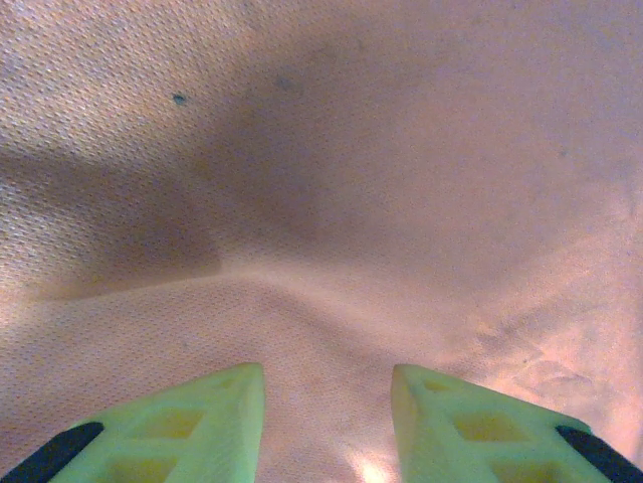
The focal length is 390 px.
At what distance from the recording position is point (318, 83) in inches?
4.24

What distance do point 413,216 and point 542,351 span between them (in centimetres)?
11.4

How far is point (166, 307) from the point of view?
0.371 feet

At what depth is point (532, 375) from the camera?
0.195m

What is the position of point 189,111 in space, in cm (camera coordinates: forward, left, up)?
(9.8, 3.3, 3.3)

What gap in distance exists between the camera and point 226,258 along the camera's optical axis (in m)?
0.115

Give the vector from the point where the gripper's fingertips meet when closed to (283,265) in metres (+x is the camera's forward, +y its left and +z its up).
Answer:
(0.029, 0.013, 0.027)

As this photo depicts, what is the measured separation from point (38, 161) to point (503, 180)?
0.473 feet

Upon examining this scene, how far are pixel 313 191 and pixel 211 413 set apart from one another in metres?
0.069

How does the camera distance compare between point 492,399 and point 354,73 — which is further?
point 354,73

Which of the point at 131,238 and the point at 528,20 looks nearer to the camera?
the point at 131,238

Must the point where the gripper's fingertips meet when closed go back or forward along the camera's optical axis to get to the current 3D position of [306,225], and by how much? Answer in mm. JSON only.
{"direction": "forward", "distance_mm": 28}

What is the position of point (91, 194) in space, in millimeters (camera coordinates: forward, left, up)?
(96, 57, 11)

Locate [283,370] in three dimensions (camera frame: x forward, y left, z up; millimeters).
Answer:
(136, 13, -45)

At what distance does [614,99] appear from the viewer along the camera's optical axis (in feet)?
0.498

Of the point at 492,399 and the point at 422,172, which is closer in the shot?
the point at 492,399

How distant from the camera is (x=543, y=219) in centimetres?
16.0

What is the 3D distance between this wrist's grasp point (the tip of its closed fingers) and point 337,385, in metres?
0.059

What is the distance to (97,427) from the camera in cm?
6.2

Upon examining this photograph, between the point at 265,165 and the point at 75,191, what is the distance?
0.048 m

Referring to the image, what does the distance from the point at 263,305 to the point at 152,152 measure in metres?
0.056

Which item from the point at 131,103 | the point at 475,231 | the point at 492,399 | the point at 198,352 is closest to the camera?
the point at 492,399

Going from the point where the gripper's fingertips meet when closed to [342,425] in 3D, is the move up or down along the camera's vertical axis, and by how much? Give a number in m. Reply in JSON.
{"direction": "down", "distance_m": 0.039}

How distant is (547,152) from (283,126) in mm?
105

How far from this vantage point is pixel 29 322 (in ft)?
0.330

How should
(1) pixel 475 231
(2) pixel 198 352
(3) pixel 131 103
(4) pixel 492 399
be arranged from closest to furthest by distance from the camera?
(4) pixel 492 399 → (3) pixel 131 103 → (2) pixel 198 352 → (1) pixel 475 231

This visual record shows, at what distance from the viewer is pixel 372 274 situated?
13.6 centimetres
